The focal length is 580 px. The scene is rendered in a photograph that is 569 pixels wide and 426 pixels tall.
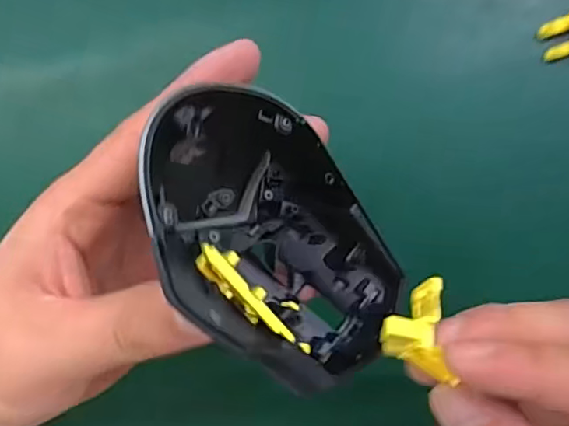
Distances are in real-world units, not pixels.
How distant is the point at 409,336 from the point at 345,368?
0.112 ft

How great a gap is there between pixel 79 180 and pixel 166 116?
49mm

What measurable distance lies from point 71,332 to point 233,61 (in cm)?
10.7

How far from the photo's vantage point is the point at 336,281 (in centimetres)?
23.6

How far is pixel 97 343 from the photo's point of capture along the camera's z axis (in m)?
0.195

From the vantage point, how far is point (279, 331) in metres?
0.199

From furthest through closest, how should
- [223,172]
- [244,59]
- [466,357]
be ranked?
[223,172]
[244,59]
[466,357]

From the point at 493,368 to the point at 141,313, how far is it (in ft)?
0.378

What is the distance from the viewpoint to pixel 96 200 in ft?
0.686

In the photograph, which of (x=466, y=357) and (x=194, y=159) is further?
(x=194, y=159)

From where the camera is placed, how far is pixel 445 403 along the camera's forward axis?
0.193m

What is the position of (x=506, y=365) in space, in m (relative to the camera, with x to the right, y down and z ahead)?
(0.069, 0.048, 0.179)

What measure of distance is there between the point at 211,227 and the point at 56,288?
5.8 cm

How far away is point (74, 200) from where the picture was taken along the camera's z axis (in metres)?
0.207

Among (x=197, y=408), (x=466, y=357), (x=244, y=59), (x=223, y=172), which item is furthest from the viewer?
(x=197, y=408)

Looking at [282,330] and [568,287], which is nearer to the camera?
[282,330]

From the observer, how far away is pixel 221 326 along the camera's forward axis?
0.186 metres

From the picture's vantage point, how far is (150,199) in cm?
17.7

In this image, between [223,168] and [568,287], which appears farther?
[568,287]

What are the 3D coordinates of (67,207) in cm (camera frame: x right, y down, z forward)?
(-7.5, -0.2, 20.7)

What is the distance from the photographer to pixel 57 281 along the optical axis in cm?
21.0

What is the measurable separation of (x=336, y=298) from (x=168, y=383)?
0.134 metres

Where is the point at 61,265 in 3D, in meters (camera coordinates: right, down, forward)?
(-0.078, 0.018, 0.210)
